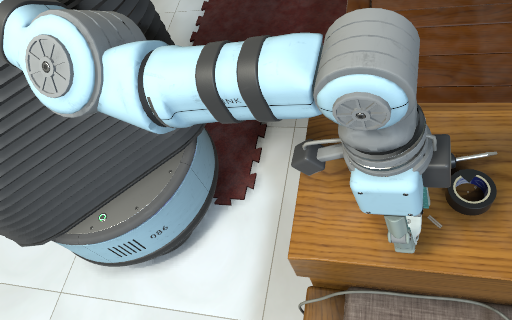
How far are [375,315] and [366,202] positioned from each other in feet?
0.936

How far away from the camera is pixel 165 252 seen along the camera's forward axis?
3.660 ft

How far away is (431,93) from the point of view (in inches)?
29.61

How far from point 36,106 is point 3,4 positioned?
414mm

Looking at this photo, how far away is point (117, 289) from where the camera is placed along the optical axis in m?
1.134

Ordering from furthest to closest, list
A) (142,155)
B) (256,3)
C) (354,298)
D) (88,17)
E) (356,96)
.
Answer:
(256,3), (142,155), (354,298), (88,17), (356,96)

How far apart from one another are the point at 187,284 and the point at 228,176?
1.057ft

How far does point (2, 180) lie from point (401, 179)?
755 mm

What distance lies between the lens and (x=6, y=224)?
2.868 ft

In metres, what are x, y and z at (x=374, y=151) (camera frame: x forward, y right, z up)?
(0.298, 0.084, 0.006)

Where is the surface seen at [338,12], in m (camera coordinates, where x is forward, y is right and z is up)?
(1.488, 0.291, 0.521)

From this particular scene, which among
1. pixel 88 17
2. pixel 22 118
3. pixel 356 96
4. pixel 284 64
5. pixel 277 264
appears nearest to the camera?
pixel 356 96

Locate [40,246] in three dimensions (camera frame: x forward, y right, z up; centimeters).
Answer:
(126.9, -64.9, -26.0)

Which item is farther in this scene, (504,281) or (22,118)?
(22,118)

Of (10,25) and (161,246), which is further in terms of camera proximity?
(161,246)

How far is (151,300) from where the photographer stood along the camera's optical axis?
109.5cm

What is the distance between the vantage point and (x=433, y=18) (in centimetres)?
84.3

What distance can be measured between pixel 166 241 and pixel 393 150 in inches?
33.70

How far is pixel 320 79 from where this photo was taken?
10.09 inches

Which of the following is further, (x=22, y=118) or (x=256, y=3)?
(x=256, y=3)

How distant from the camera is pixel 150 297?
1.100 metres

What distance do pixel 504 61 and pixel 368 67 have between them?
0.651 metres

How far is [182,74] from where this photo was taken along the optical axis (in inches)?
11.85
